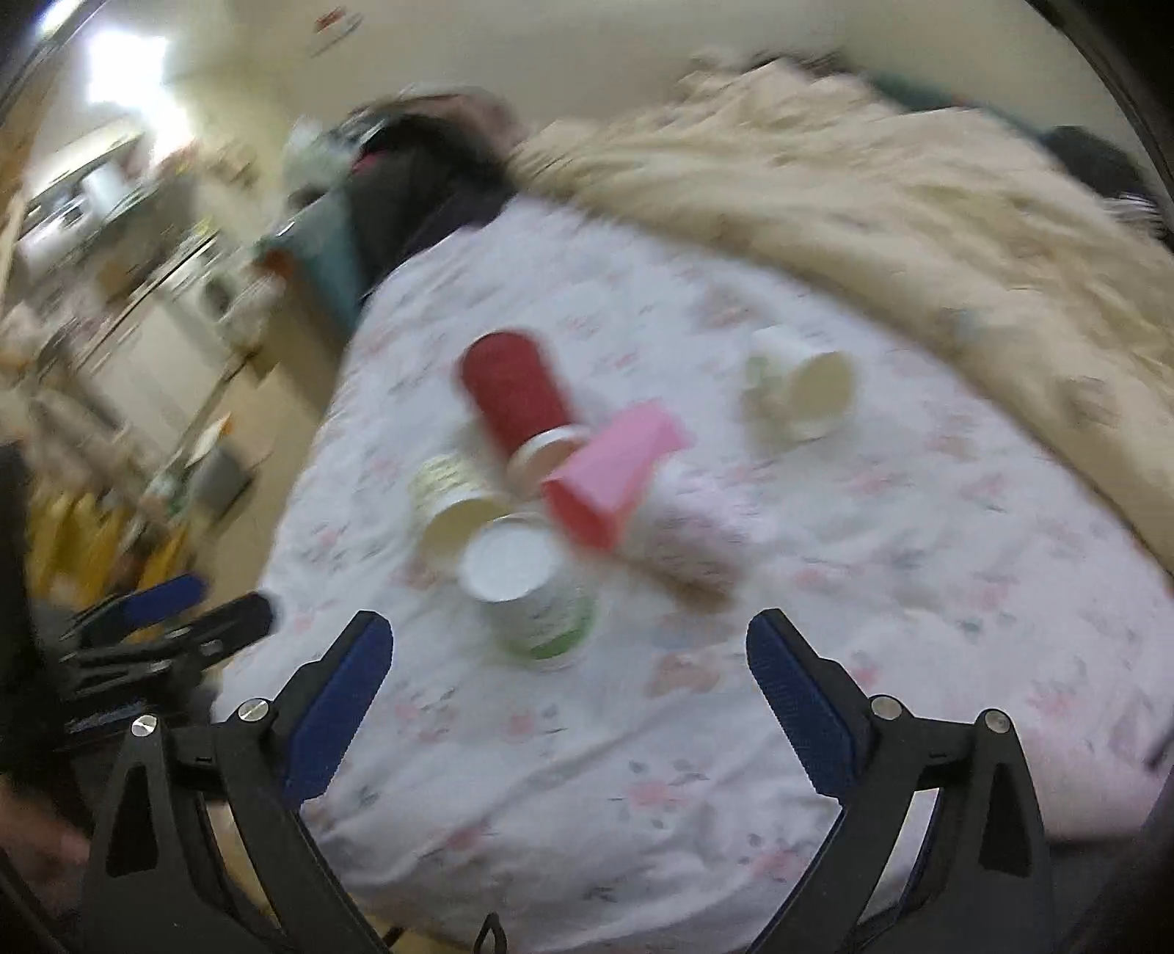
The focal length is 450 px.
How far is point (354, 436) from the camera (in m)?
0.44
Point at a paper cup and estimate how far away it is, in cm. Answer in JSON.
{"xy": [454, 501], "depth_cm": 27.4}
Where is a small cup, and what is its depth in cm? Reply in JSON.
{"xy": [527, 588], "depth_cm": 21.2}
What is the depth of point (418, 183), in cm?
80.9
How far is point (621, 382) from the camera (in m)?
0.41
